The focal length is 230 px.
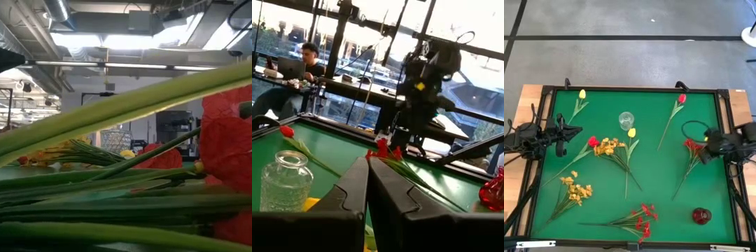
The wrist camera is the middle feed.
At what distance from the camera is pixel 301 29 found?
3.26 meters

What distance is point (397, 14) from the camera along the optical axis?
1.07m

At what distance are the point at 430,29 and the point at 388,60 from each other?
2.35 metres

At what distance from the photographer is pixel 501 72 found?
3.32 m

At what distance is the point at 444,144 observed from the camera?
1.17 m

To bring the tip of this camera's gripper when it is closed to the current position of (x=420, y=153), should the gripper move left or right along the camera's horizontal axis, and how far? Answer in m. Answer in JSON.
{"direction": "right", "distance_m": 0.150}

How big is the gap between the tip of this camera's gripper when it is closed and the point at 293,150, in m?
0.51

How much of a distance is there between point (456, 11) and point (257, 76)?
2630mm

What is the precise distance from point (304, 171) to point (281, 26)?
3584mm

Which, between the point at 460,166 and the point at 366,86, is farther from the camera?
the point at 366,86

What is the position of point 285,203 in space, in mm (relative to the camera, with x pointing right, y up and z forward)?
(-134, -114, 312)

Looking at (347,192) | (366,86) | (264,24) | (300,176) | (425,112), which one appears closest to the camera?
(347,192)

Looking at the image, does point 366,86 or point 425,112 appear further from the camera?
point 366,86

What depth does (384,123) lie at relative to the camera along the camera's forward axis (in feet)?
3.83

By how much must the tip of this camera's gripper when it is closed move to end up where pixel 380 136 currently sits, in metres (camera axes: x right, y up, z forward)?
(0.011, -0.022, 0.771)

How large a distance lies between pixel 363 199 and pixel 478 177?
787mm

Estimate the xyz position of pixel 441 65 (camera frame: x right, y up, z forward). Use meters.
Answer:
(0.146, 0.142, 0.558)

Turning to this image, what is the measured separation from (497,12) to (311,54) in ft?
7.96

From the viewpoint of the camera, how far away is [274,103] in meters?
2.45

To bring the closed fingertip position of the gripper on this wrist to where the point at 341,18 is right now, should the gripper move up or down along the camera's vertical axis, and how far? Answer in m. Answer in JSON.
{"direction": "up", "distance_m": 0.569}

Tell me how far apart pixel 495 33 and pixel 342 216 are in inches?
144.72

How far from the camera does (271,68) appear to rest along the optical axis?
2447 millimetres

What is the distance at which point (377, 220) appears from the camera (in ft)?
0.27

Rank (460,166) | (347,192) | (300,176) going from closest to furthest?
(347,192) < (300,176) < (460,166)

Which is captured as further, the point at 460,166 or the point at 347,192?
the point at 460,166

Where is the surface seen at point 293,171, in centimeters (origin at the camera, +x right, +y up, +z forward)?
(-12.1, -6.6, 31.1)

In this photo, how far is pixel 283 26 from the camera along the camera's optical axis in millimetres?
3245
